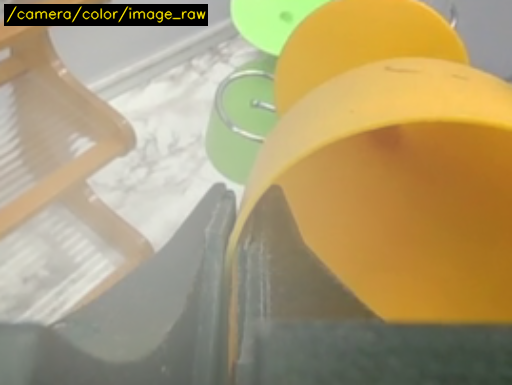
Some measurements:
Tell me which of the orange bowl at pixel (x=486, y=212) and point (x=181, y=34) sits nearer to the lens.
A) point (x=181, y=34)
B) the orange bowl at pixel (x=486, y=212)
B) the orange bowl at pixel (x=486, y=212)
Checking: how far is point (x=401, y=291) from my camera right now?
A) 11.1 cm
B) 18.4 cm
B) 18.4 cm
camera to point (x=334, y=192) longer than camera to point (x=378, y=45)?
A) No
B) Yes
A) No
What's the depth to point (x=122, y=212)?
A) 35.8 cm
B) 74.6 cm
B) 74.6 cm
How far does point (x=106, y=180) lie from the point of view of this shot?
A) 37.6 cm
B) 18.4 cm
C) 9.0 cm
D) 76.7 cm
D) 76.7 cm
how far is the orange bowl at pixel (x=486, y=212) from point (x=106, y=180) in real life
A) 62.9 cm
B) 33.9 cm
A) 62.9 cm
